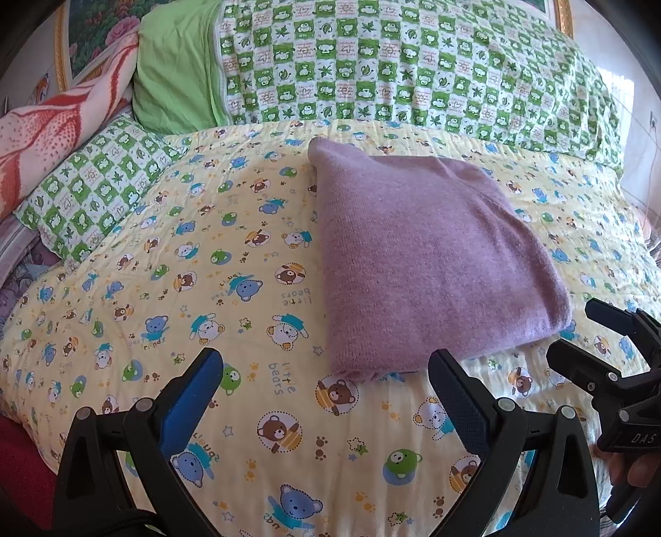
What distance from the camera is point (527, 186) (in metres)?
0.354

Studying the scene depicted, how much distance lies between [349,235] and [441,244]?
0.079m

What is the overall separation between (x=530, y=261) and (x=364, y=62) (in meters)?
0.466

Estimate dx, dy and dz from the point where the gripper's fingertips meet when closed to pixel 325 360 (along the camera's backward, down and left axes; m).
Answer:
(-0.074, 0.038, 0.000)

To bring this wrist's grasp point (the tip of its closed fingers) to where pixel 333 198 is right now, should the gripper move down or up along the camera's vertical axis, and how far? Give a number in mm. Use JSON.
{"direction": "up", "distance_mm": 108}

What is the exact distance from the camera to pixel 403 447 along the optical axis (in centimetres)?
14.6

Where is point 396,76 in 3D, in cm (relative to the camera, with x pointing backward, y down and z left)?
(-38.9, -40.6, -14.5)

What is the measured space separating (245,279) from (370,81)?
0.463 metres

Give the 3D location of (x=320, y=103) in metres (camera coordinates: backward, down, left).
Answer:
(-0.458, -0.367, 0.010)

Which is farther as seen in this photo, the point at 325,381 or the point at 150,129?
the point at 150,129

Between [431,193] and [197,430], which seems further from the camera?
[431,193]

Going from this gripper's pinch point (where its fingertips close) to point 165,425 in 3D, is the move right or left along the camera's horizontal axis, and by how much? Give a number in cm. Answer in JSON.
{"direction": "left", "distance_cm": 4.7}

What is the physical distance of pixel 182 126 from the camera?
1.620 ft

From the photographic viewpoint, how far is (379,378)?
0.609 ft

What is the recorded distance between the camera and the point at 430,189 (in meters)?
0.253

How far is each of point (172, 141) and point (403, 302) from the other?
0.634 metres

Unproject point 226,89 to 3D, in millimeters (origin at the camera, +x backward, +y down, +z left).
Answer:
(-421, -409, 220)

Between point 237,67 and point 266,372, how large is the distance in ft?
1.818

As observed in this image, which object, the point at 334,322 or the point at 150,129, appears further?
the point at 150,129

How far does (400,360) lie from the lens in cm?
15.7

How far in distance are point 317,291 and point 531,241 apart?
0.229 metres

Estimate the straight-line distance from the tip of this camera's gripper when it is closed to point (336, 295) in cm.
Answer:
6.0

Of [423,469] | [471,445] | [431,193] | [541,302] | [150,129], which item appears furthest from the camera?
[150,129]

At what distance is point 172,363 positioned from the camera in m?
0.199

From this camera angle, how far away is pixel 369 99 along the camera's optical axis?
442 mm

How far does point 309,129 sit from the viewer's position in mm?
459

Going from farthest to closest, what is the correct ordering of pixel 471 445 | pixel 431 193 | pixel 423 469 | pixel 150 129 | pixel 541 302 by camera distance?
pixel 150 129
pixel 431 193
pixel 541 302
pixel 423 469
pixel 471 445
